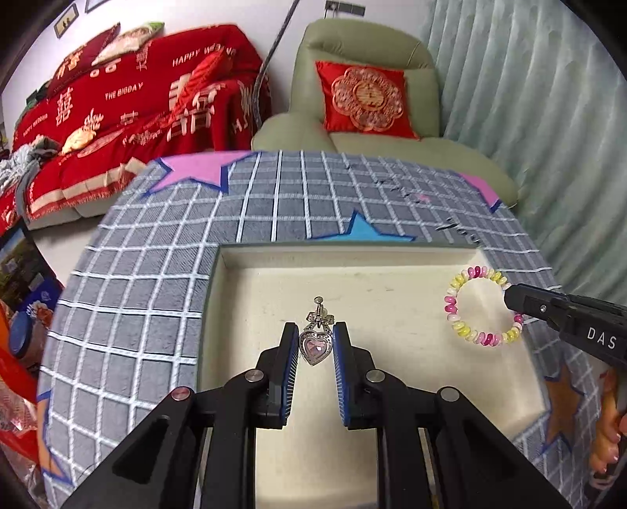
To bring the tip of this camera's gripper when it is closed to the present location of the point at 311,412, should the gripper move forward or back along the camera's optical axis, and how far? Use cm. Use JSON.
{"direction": "forward", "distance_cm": 2.1}

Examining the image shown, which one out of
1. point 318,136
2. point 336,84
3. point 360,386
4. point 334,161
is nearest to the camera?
point 360,386

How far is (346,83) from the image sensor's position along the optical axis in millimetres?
771

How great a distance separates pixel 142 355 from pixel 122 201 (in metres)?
0.270

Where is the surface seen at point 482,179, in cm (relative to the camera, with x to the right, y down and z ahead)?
(42.1, -22.3, 47.6)

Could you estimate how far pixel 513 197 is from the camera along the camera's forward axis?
2.172 ft

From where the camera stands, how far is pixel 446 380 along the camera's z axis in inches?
6.73

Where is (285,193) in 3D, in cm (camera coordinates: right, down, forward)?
(-4.2, -10.2, 31.9)

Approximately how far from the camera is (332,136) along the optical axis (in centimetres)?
79.8

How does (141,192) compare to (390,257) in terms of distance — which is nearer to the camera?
(390,257)

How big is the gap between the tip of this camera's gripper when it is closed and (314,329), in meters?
0.007

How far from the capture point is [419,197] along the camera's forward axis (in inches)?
14.07

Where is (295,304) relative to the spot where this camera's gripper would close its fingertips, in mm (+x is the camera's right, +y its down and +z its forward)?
(-18, -3, 77)

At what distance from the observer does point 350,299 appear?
0.712ft

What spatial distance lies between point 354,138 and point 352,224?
67.4cm

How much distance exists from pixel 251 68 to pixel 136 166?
0.828 meters

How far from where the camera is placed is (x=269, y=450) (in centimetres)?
12.9

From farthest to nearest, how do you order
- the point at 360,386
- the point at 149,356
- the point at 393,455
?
1. the point at 149,356
2. the point at 360,386
3. the point at 393,455

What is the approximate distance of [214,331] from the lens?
170 mm

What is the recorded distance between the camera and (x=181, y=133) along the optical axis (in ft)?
2.092

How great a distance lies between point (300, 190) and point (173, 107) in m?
1.238

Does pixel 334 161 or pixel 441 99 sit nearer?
pixel 334 161

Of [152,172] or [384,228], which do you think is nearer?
[384,228]

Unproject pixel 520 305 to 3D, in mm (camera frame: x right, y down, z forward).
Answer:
(148, 27, 128)

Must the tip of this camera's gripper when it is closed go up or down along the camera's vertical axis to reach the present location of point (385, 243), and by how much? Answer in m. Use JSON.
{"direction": "up", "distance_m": 0.058}

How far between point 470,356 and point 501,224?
32.1cm

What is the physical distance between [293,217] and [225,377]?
0.196 m
